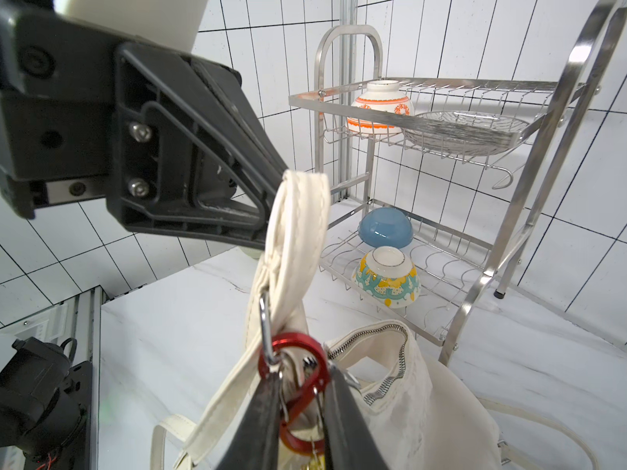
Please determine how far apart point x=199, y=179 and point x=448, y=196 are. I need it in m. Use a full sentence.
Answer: The Euclidean distance from point x=199, y=179 to point x=448, y=196 measures 0.617 m.
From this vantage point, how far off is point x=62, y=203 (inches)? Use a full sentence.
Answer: The z-distance from the camera to point x=62, y=203 is 4.1 in.
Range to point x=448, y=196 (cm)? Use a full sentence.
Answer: Point x=448, y=196 sits 61.4 cm from the camera.
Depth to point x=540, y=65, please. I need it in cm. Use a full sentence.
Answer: From the lens, point x=540, y=65 is about 41.9 cm away.
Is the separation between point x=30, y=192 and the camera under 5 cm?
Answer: Nope.
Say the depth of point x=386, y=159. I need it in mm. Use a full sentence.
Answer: In this image, the depth of point x=386, y=159 is roughly 722 mm.
